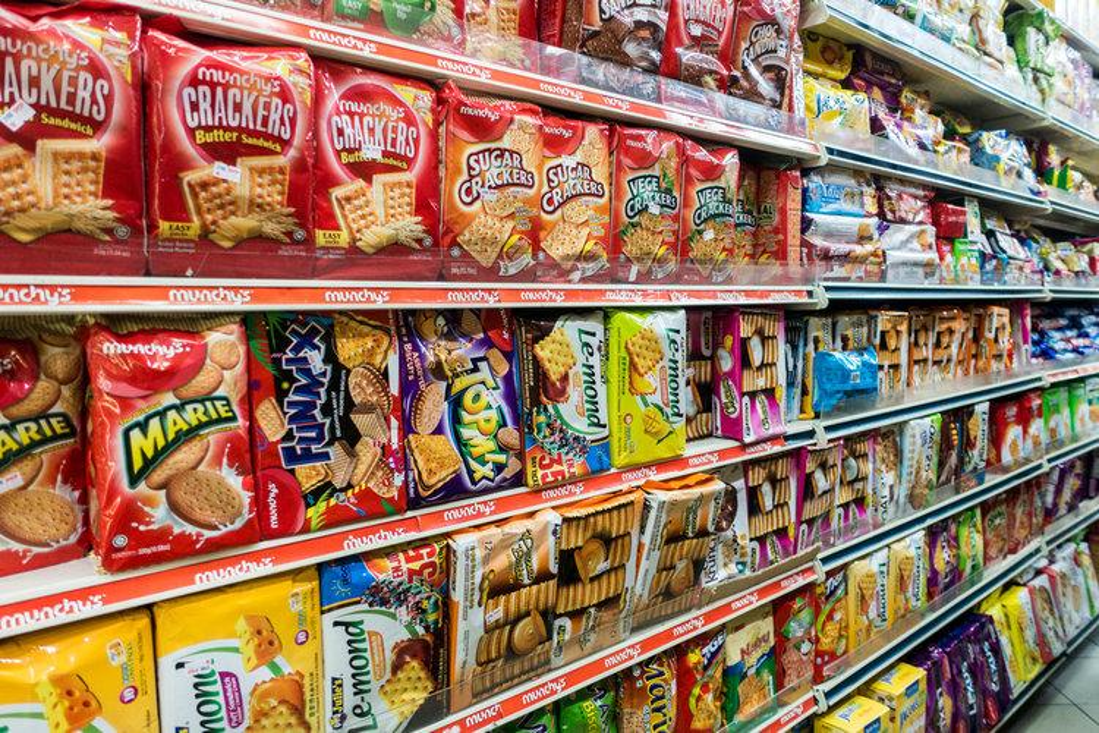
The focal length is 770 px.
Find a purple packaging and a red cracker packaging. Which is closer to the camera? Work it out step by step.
Purple packaging: pixel (459, 403), depth ≈ 97.5 cm
Red cracker packaging: pixel (167, 439), depth ≈ 74.8 cm
Compare the depths: 74.8 < 97.5
Closer to the camera: red cracker packaging
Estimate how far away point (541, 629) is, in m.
1.032
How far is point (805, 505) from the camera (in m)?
1.441
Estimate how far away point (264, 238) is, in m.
0.802
